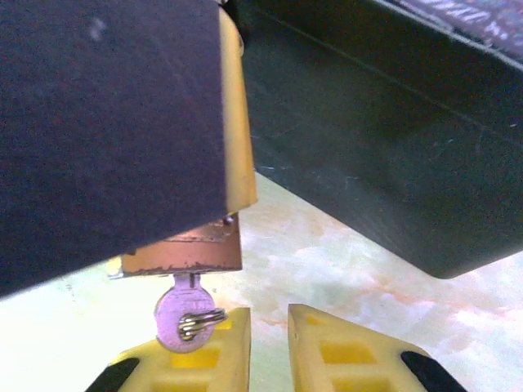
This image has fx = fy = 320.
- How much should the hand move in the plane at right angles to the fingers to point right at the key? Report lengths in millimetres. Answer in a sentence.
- The sideways and vertical offset from the gripper's axis to the key is 20 millimetres to the left and 18 millimetres up.
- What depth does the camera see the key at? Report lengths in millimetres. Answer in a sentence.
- The key has a depth from the camera of 72 millimetres.
